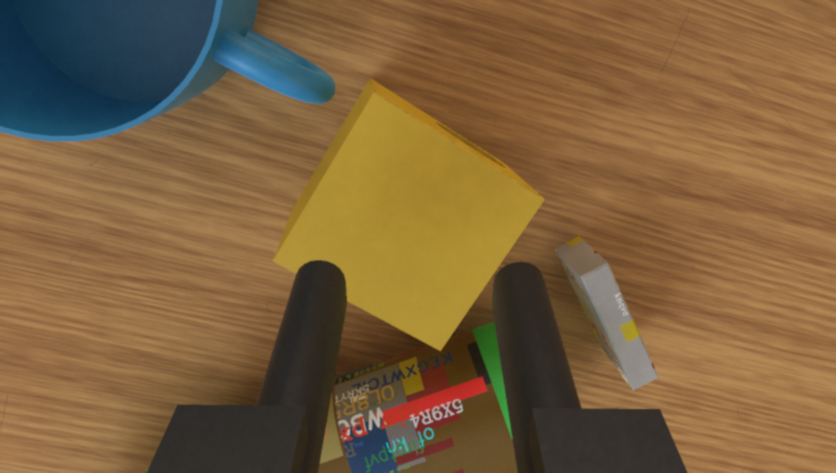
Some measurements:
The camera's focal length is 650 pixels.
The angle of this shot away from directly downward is 18°.
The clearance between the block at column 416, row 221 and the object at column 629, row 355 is 0.041 m.
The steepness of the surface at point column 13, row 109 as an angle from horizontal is 90°.
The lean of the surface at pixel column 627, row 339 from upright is 90°.
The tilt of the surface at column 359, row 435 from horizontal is 44°.
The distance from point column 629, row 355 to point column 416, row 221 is 0.114 m.
